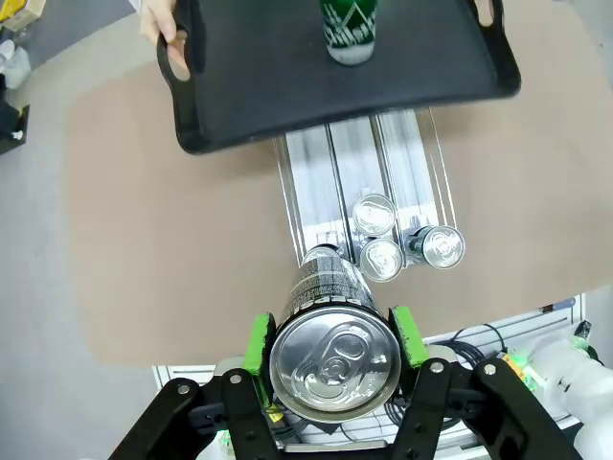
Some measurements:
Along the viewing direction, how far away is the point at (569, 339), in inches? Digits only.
23.7

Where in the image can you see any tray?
(269, 67)

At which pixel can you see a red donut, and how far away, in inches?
Not in this picture

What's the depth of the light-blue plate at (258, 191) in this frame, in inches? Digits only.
Not found

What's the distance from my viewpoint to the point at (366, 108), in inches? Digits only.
14.9

